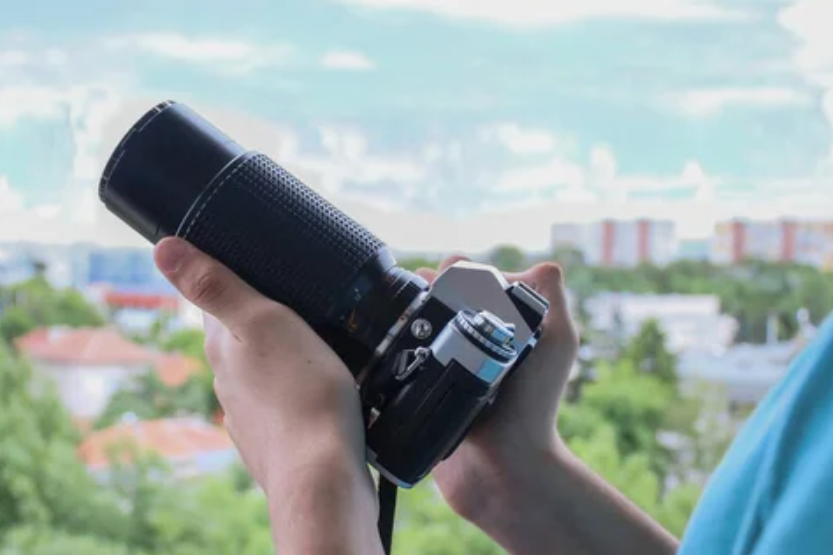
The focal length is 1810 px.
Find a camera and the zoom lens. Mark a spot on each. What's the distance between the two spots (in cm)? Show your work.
Camera: at (334, 283), depth ≈ 92.2 cm
Zoom lens: at (257, 229), depth ≈ 92.0 cm
Difference across the image ≈ 4.8 cm
Depth difference = 92.2 − 92.0 = 0.2 cm
Straight-line distance = √(difference across the image² + depth difference²) = √(4.8² + 0.2²) = 4.8 cm
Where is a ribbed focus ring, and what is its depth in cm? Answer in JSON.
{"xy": [280, 236], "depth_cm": 92.3}
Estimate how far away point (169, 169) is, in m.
0.926
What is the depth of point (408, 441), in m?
0.868
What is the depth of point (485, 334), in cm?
85.7
